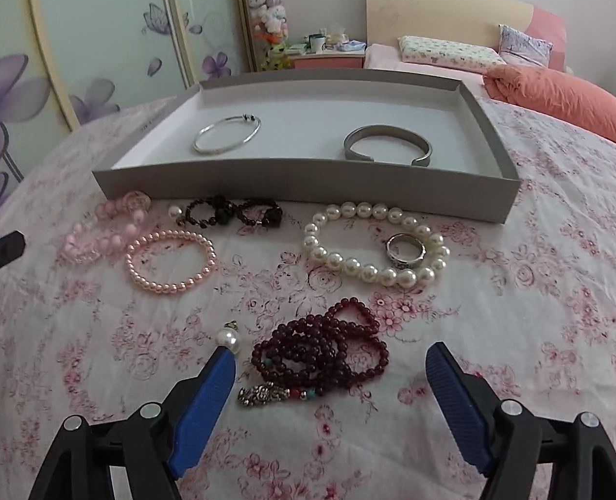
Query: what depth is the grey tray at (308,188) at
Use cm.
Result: 17.8
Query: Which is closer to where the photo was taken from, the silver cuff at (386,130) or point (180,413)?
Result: point (180,413)
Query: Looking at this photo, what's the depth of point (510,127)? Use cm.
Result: 25.4
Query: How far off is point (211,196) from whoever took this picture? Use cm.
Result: 20.2
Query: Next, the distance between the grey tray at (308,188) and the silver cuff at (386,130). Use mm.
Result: 107
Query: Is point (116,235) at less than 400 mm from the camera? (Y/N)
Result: Y
